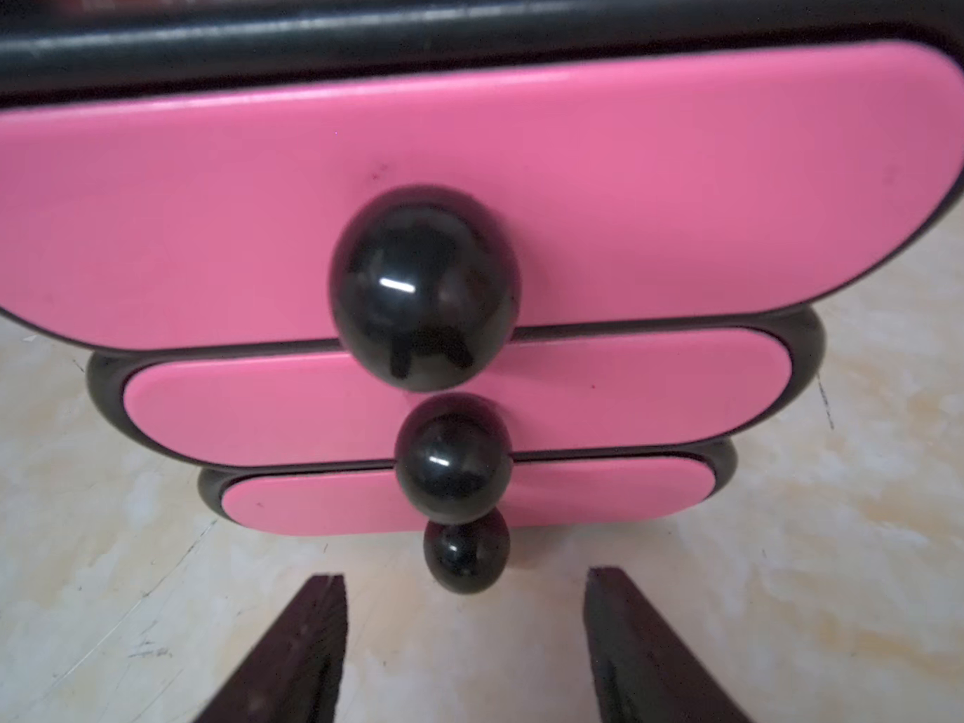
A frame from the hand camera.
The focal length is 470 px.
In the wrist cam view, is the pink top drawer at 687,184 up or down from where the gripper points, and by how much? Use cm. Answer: A correction of 7.5 centimeters up.
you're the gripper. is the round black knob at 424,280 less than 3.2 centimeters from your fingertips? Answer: No
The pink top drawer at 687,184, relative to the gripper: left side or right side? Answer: Right!
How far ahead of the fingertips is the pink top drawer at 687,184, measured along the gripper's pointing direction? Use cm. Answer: Approximately 1.6 centimeters.
